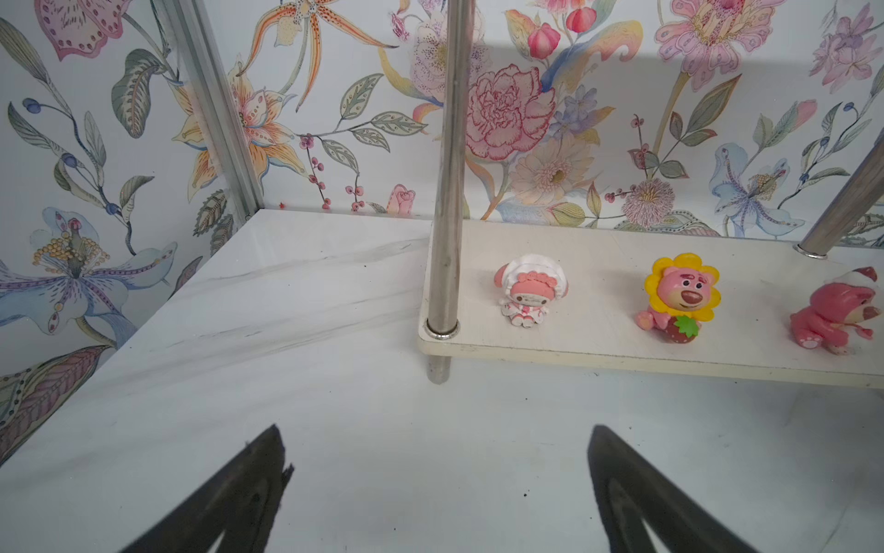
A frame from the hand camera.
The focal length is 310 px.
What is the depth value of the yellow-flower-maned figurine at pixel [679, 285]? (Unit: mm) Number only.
249
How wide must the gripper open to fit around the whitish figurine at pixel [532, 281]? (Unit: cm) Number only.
6.2
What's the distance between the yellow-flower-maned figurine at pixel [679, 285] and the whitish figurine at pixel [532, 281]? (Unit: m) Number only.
0.121
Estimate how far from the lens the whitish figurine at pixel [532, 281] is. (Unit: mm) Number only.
244
